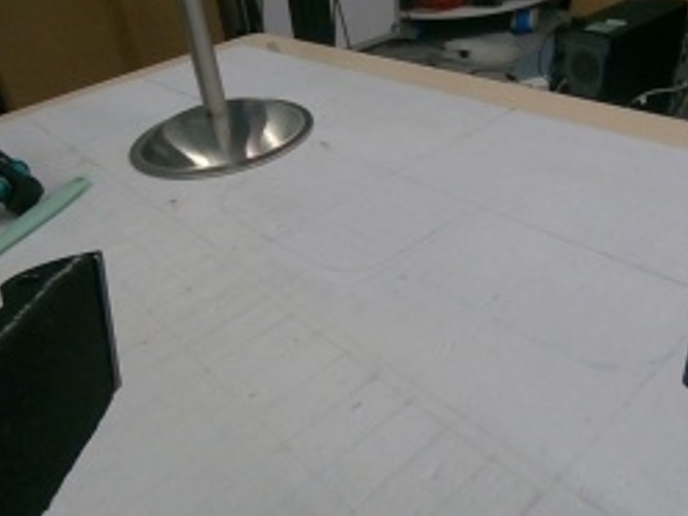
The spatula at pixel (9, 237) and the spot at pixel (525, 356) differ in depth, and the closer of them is the spot at pixel (525, 356).
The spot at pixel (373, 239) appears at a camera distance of 329 millimeters.
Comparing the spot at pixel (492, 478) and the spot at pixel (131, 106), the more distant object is the spot at pixel (131, 106).
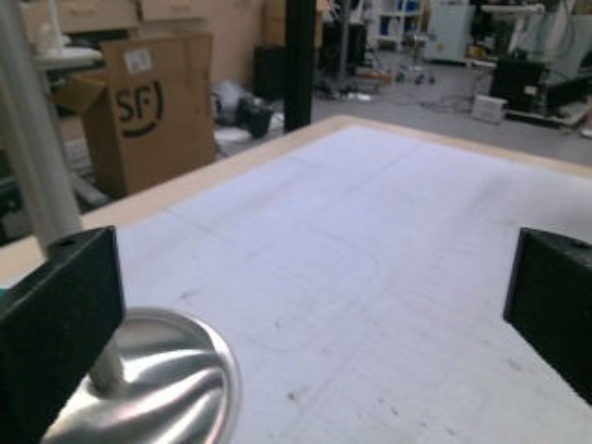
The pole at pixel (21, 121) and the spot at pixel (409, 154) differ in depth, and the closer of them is the pole at pixel (21, 121).
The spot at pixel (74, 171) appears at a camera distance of 1967 millimeters.
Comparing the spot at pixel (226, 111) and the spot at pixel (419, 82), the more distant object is the spot at pixel (419, 82).
